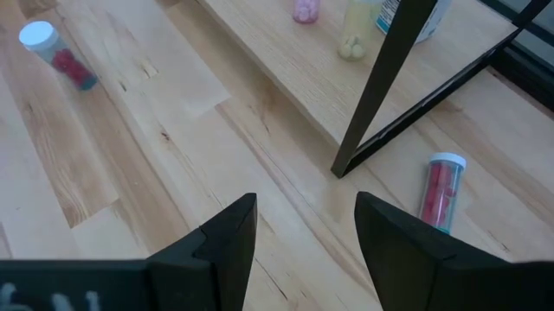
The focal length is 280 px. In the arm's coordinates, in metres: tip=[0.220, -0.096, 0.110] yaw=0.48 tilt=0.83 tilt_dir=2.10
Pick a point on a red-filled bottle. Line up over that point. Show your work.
Red-filled bottle: pixel (441, 192)
Where the gripper would land: (302, 250)
Offset right in the picture ≈ 0.109 m
Offset up in the picture ≈ 0.040 m
Picture right, in the arm's axes = (cos(yaw), sin(yaw)) = (cos(0.48), sin(0.48)) = (0.887, 0.462)
Picture up, in the arm's axes = (-sin(yaw), cos(yaw)) = (-0.462, 0.887)
Move = offset right · picture right + offset up · picture up = 0.109 · (0.887, 0.462) + 0.040 · (-0.462, 0.887) = (0.078, 0.086) m
New position = tip + move = (0.220, -0.096) + (0.078, 0.086) = (0.298, -0.010) m
Distance to move = √(0.078² + 0.086²) = 0.116 m
Already lined up (within 0.02 m)? 0.116 ≥ 0.02, so no
